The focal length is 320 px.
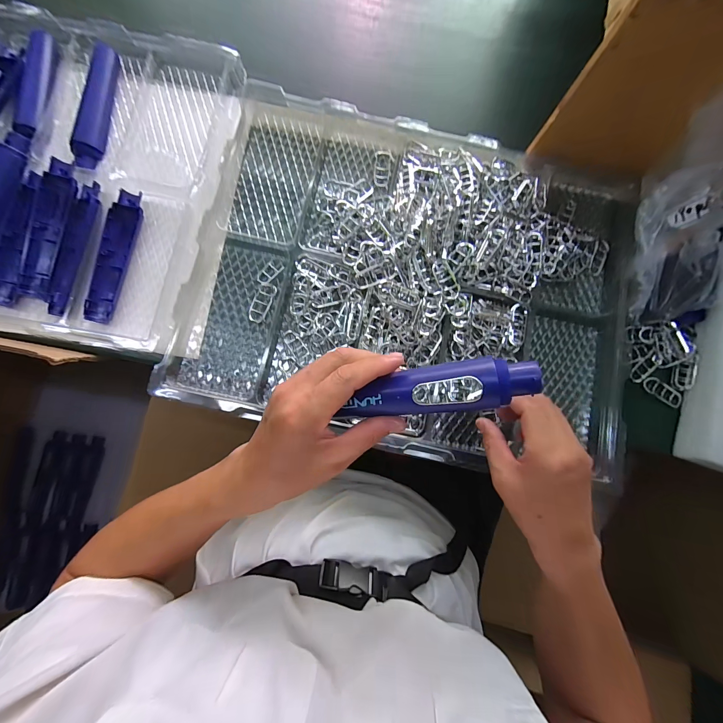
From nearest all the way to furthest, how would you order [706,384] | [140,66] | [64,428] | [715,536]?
[706,384] → [140,66] → [64,428] → [715,536]

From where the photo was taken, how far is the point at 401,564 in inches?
13.83

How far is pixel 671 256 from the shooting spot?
1.373 ft

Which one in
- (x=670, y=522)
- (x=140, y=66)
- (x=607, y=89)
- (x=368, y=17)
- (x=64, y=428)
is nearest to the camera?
(x=607, y=89)

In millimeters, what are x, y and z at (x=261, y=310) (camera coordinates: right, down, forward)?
(-128, -64, 409)

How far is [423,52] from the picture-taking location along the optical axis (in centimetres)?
51.9

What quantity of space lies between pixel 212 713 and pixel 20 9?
880mm

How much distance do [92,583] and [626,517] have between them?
1.232 metres

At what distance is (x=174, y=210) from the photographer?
0.424m

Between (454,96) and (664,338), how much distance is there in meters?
0.516

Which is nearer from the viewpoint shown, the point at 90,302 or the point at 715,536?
the point at 90,302

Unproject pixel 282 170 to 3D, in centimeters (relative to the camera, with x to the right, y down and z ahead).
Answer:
(-11.0, -26.4, 44.5)

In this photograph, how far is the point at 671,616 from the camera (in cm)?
86.0

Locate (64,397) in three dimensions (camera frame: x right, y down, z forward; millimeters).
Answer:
(-651, 79, 704)

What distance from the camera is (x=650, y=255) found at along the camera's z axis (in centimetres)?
41.0

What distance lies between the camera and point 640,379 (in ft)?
1.378

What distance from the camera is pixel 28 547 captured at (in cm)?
67.3

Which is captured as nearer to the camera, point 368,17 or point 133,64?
point 133,64

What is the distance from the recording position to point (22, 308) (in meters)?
0.398

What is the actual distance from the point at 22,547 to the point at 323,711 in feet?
2.714

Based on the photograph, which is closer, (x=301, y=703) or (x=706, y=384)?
(x=301, y=703)

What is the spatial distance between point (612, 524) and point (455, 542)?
87.1 cm

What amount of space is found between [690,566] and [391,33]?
1344mm
